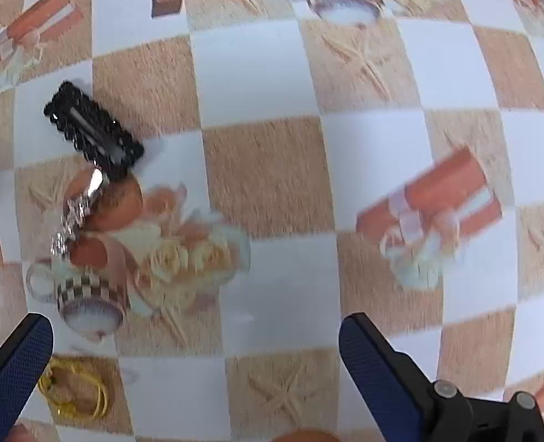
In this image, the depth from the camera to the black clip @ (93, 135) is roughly 173 mm.
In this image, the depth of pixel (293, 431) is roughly 184 mm.
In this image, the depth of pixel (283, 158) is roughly 183 mm.
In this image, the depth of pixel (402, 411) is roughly 71 mm.
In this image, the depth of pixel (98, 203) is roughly 180 mm.
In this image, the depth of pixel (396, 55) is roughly 185 mm.
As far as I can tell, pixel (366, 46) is 184 mm from the camera.
